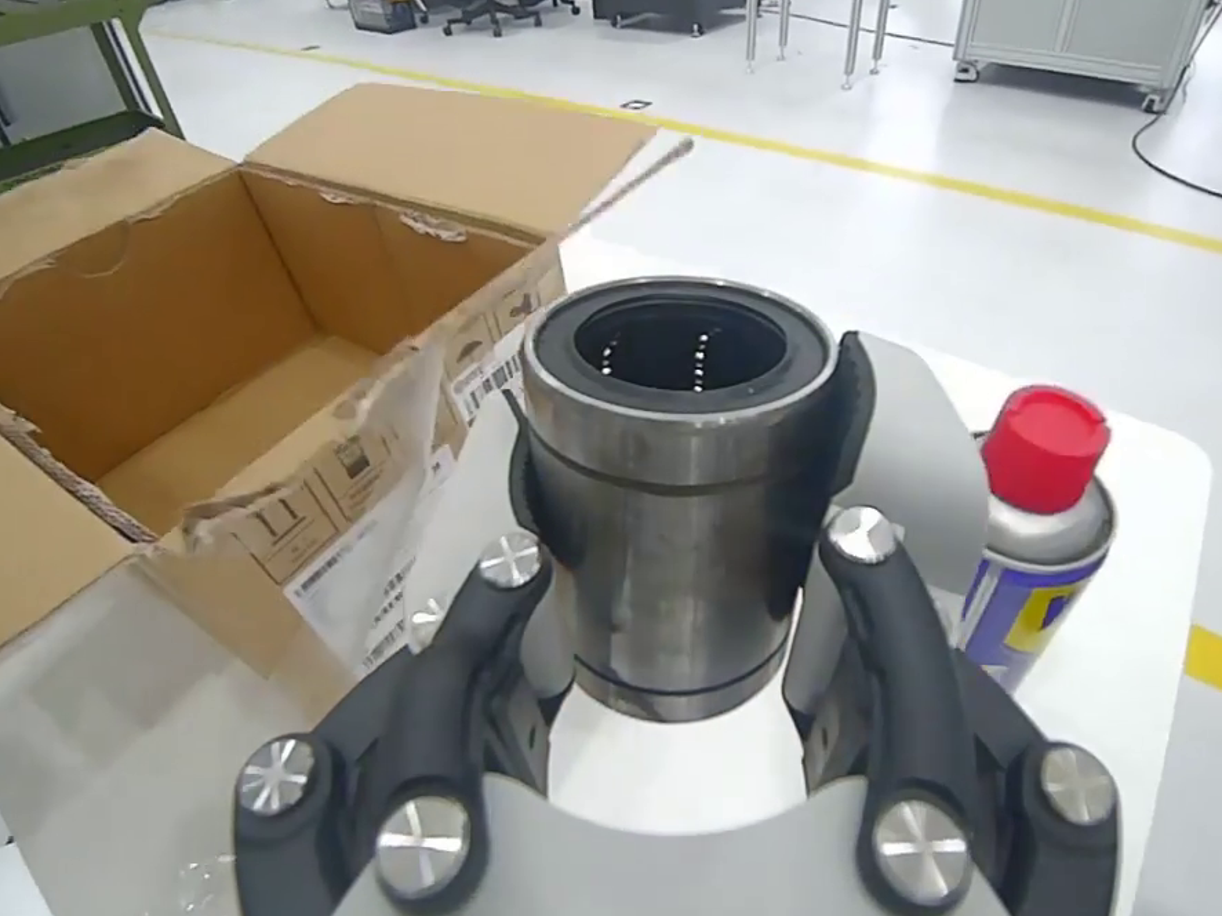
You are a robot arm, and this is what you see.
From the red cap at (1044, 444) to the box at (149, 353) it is 57.1cm.
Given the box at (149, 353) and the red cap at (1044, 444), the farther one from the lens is the box.
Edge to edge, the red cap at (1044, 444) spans 3.3cm.
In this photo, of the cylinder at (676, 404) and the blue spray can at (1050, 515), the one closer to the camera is the cylinder.
